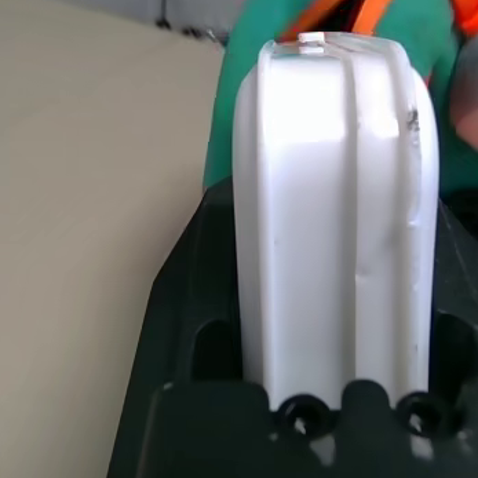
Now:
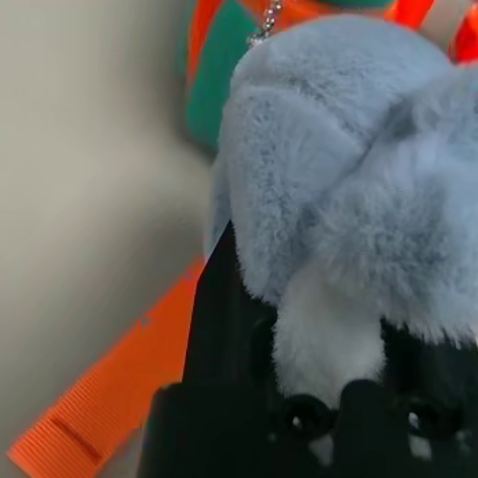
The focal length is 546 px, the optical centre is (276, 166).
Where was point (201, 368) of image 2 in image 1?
on the gripper
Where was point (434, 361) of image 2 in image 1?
on the gripper
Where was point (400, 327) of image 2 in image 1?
on the gripper
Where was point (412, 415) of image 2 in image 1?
on the gripper
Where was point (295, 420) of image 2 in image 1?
on the gripper
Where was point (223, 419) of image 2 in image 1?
on the gripper
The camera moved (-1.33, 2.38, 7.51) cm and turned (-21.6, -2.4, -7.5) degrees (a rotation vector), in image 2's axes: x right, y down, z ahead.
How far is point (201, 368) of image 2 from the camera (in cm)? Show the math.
Same point in image 1: it moves with the camera, so can't triangulate
Estimated depth ~ 7.3 cm
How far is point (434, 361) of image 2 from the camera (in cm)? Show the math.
Same point in image 1: it moves with the camera, so can't triangulate
Estimated depth ~ 6.9 cm
